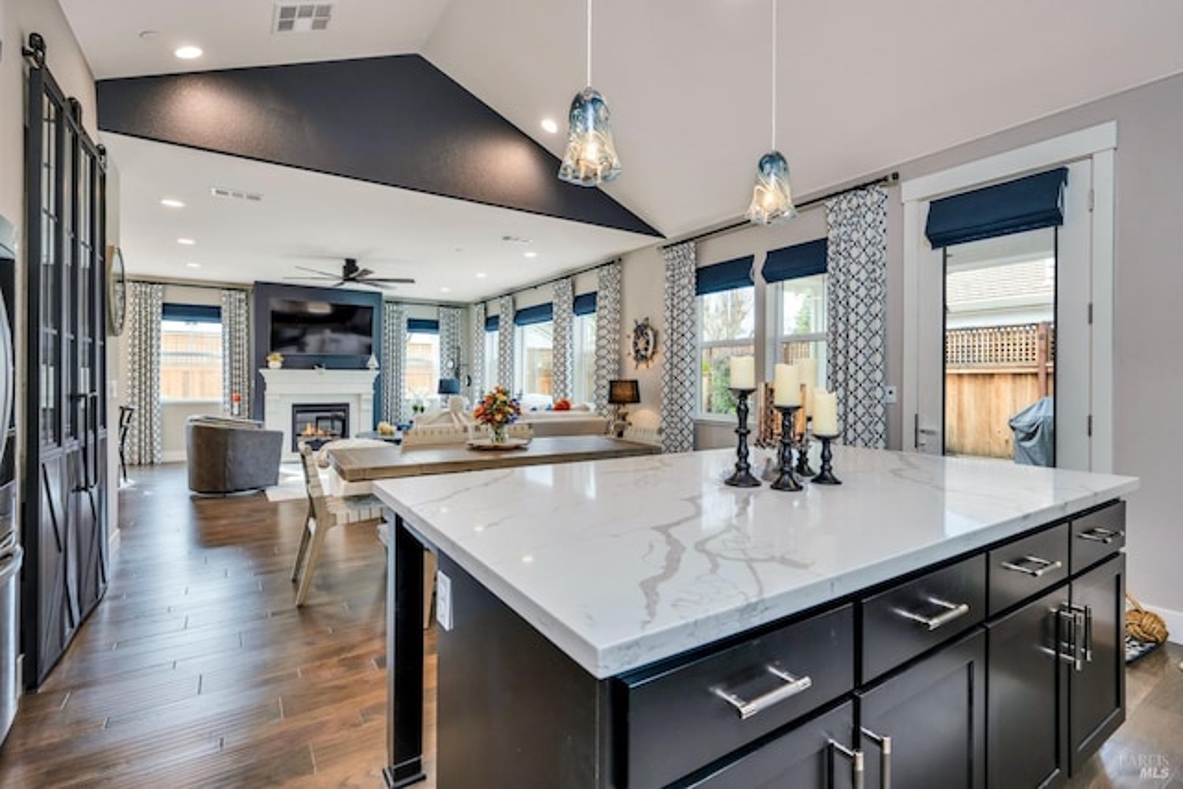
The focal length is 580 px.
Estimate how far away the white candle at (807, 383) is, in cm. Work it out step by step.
Opposite edges: (802, 358), (810, 416)
Real span ≈ 18.8 cm
Span in pixels = sqrt((810 - 802)^2 + (416 - 358)^2) = 59 px
Depth = focal length * real span / span in pixels = 580 * 18.8 / 59 = 184.8 cm
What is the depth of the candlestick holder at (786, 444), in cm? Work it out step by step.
Opposite edges: (786, 406), (786, 491)
Real span ≈ 24.5 cm
Span in pixels = 491 - 406 = 85 px
Depth = focal length * real span / span in pixels = 580 * 24.5 / 85 = 167.2 cm
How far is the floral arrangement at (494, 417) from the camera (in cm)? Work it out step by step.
Opposite edges: (478, 402), (509, 436)
Real span ≈ 27.8 cm
Span in pixels = sqrt((509 - 478)^2 + (436 - 402)^2) = 46 px
Depth = focal length * real span / span in pixels = 580 * 27.8 / 46 = 350.5 cm
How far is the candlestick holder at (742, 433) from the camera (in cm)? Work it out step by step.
Opposite edges: (742, 389), (742, 488)
Real span ≈ 29.7 cm
Span in pixels = 488 - 389 = 99 px
Depth = focal length * real span / span in pixels = 580 * 29.7 / 99 = 174.0 cm
